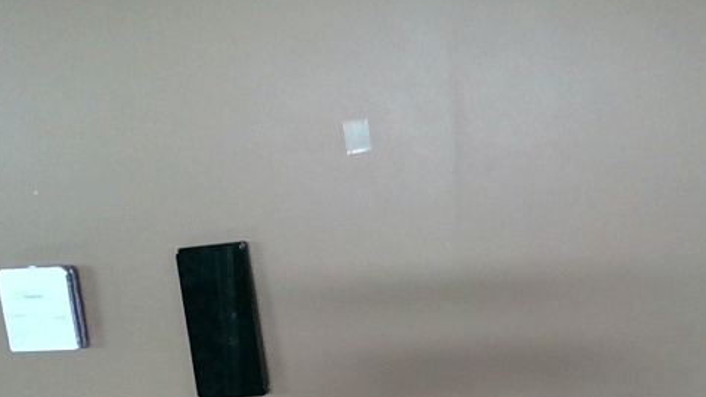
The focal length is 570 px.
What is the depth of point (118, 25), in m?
0.534
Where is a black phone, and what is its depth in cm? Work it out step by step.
Position in the image: (220, 306)
Edge pixels: (186, 326), (258, 316)
Size in the image = sqrt((258 - 186)**2 + (326 - 316)**2) = 73 px
Real size ~ 7.4 cm
Depth = focal length * real size / size in the image = 570 * 7.4 / 73 = 57.8 cm
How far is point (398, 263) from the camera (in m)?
0.557
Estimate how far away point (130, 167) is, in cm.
55.4
